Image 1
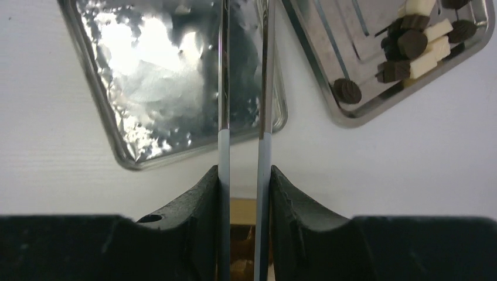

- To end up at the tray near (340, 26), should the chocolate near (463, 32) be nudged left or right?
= left
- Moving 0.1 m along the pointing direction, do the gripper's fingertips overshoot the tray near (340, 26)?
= No.
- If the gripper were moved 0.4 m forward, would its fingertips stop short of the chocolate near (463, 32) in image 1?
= No.
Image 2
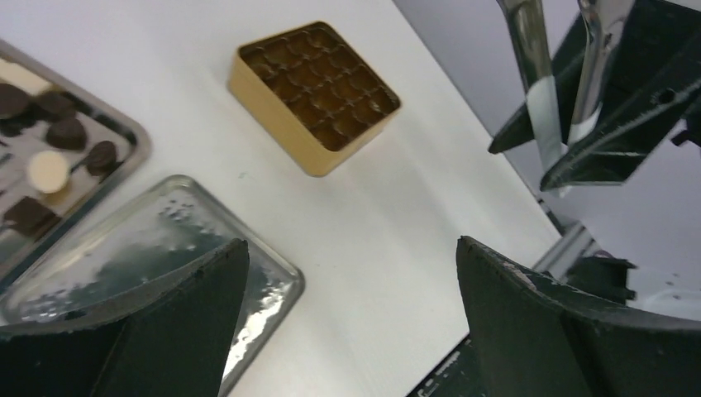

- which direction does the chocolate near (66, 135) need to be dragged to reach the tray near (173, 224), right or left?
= right
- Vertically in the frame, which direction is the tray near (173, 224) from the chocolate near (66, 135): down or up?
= down
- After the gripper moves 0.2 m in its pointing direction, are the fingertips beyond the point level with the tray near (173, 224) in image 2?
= Yes.
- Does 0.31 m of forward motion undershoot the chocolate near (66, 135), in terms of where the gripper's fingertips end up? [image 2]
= No.
